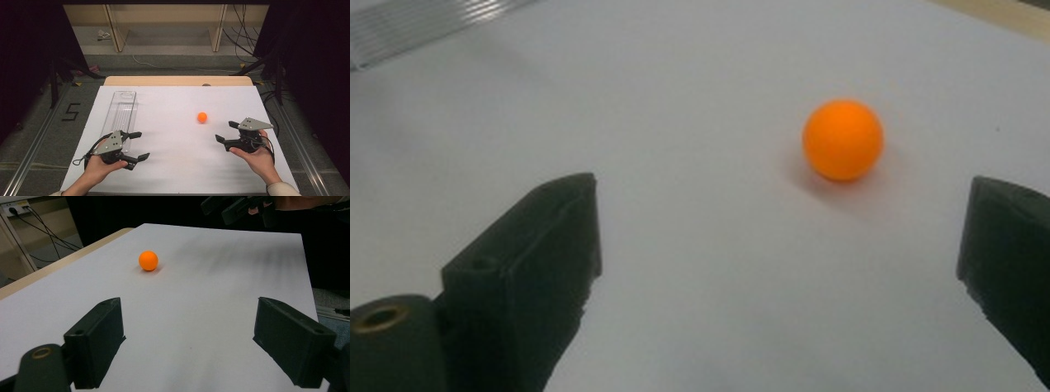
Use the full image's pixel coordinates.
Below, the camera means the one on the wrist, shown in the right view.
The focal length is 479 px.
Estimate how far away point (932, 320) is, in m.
0.20
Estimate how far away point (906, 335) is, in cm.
19.5
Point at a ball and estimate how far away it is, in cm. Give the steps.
Position in the image: (842, 141)
Edges: (843, 99), (843, 183)
Apparent size = 183 - 99 = 84 px
Physical size: about 4.1 cm
Distance from the camera = focal length * physical size / apparent size = 479 * 4.1 / 84 = 23.4 cm
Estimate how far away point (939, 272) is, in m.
0.22
